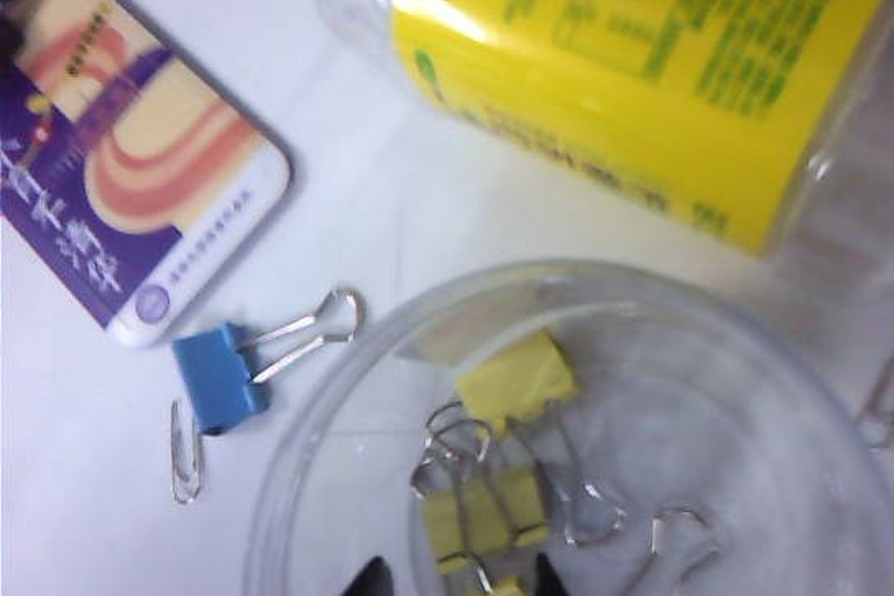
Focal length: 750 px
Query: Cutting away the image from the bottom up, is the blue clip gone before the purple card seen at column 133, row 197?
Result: Yes.
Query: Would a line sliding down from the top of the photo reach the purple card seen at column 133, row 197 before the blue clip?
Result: Yes.
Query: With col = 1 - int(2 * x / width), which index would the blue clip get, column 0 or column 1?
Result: Column 1.
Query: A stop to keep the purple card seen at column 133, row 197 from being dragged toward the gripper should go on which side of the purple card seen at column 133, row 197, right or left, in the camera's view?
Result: Right.
